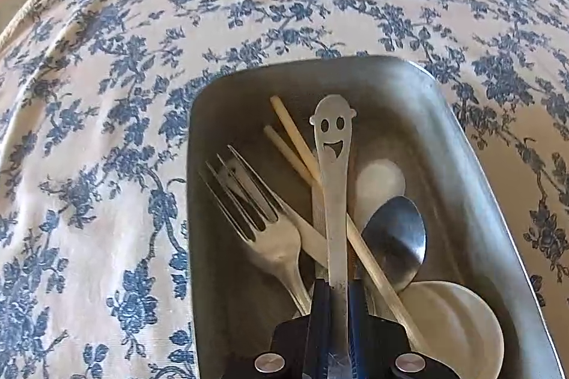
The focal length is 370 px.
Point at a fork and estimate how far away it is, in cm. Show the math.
Pixel: (268, 236)
Edge pixels: (244, 246), (288, 219)
Size in the image = √((288 - 244)² + (246 - 219)²) = 52 px
True size ≈ 2.4 cm
Distance = focal length × true size / size in the image = 370 × 2.4 / 52 = 17.1 cm
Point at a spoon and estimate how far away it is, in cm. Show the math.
Pixel: (395, 233)
Edge pixels: (379, 207), (418, 270)
Size in the image = √((418 - 379)² + (270 - 207)²) = 74 px
True size ≈ 3.2 cm
Distance = focal length × true size / size in the image = 370 × 3.2 / 74 = 16.0 cm
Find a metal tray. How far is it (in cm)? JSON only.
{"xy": [405, 122], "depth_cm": 21.3}
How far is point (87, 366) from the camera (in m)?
0.142
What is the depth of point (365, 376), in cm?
7.6
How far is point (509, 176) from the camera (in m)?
0.216
